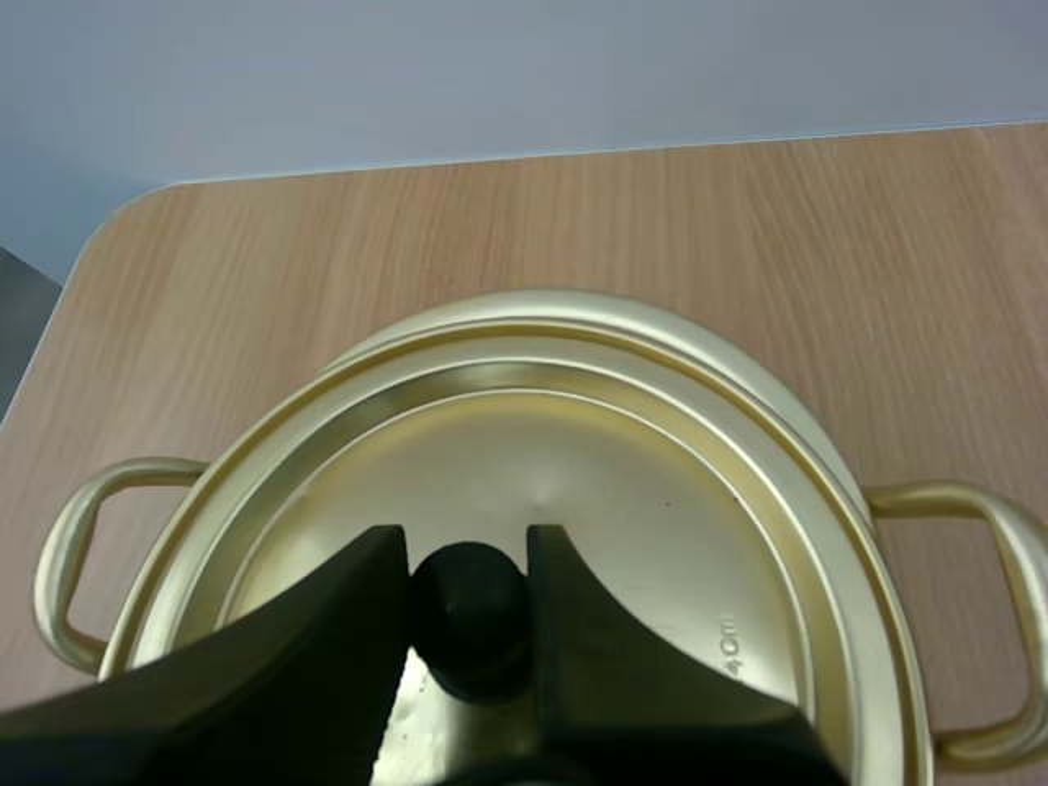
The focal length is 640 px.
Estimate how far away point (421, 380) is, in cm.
16.2
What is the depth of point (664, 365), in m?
0.153
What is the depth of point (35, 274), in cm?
45.1
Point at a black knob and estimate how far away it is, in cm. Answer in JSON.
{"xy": [472, 623], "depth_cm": 11.3}
